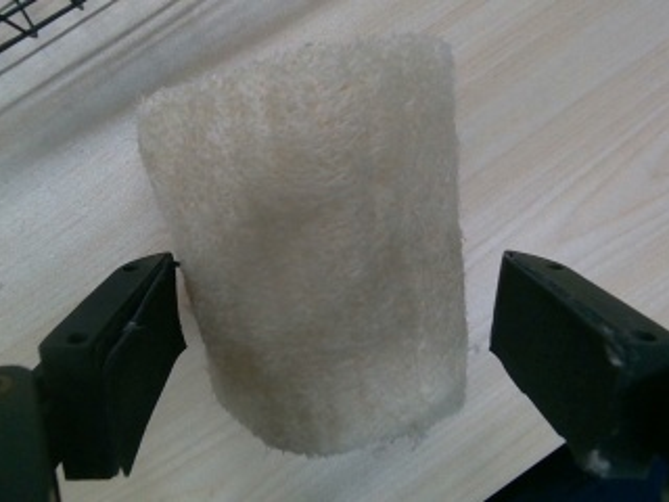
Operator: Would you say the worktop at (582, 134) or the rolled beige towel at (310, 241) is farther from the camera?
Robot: the worktop
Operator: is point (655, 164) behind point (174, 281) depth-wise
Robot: yes
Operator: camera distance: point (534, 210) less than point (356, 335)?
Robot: no
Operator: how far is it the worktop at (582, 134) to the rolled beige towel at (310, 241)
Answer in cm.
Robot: roughly 13.0 cm
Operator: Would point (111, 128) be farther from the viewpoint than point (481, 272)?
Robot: no
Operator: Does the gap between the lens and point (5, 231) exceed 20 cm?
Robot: no
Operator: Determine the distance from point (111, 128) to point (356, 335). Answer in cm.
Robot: roughly 9.3 cm
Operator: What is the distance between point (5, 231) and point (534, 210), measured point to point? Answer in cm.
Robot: roughly 16.2 cm
